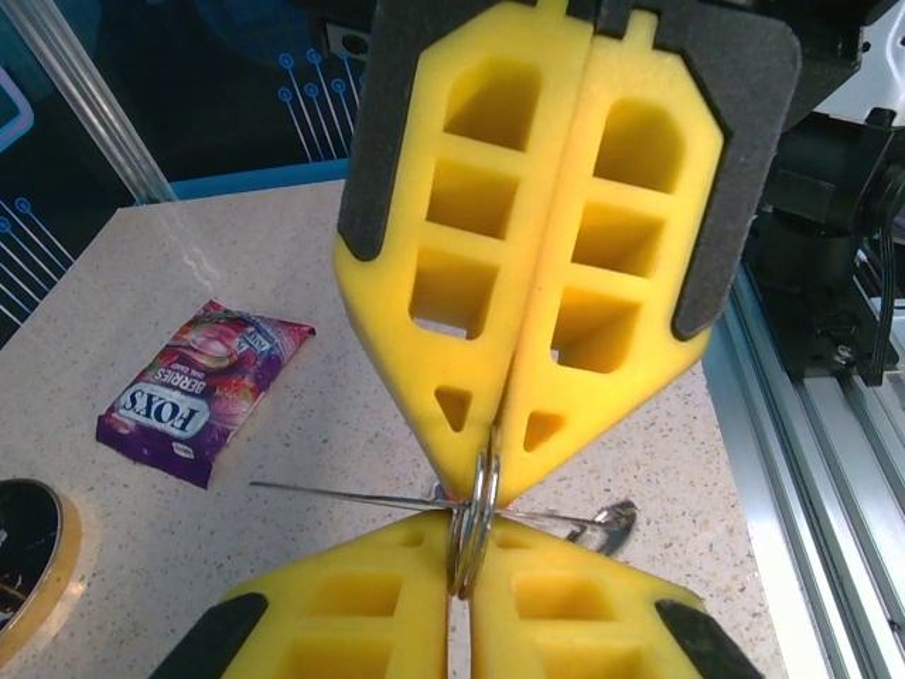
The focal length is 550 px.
* **the purple snack packet distance to camera (m):** 0.463
* **left or right the purple snack packet:** left
